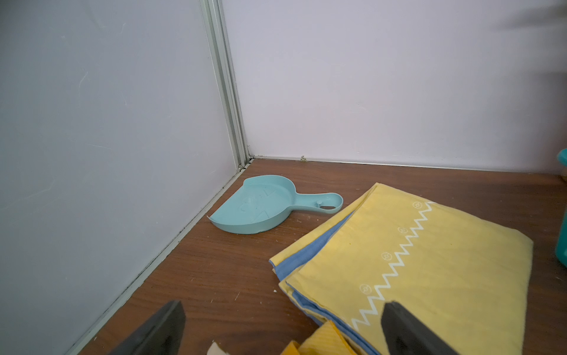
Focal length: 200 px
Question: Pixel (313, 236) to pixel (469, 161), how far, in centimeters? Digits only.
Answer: 39.9

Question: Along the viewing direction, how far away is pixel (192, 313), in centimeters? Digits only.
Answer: 20.3

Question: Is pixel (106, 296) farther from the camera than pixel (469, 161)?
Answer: no

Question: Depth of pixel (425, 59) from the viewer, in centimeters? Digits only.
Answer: 36.6

